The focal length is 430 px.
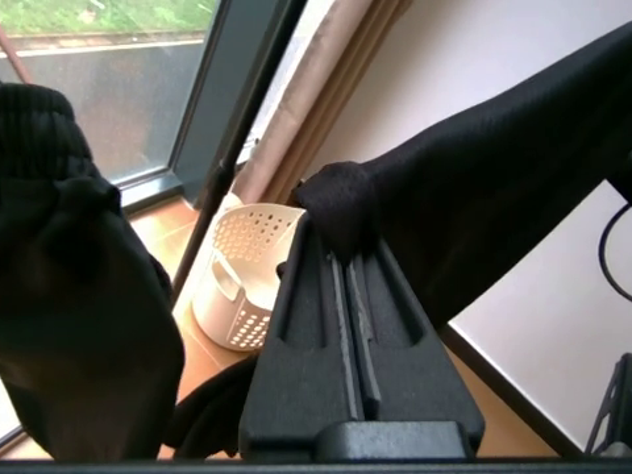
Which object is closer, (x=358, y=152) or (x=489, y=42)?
(x=489, y=42)

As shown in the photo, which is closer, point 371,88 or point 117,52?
point 117,52

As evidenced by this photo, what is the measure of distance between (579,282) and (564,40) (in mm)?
722

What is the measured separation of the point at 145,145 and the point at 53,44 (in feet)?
1.625

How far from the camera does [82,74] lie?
0.997 meters

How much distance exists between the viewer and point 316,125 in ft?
4.770

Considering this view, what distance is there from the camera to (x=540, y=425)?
1.613 meters

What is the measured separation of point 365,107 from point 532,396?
1.236 metres

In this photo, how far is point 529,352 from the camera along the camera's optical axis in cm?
153.9

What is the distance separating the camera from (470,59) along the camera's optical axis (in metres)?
1.294

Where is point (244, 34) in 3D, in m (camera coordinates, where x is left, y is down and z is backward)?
(0.196, -0.555, -1.163)

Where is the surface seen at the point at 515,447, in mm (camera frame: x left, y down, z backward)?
(-718, 757, -1540)

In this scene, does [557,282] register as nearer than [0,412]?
No

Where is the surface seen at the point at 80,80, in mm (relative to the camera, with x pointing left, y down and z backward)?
(568, -378, -1010)

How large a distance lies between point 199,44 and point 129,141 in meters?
0.363

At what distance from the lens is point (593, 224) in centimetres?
127.0

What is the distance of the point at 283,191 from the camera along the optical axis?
1.664 m

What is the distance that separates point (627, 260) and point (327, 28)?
109.8 centimetres

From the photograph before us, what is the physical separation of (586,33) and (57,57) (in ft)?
4.280

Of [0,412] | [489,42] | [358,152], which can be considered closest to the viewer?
[0,412]

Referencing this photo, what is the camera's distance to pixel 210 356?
1.284 metres

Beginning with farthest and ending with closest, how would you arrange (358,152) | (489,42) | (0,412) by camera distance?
(358,152), (489,42), (0,412)

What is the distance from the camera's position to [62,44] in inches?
35.70
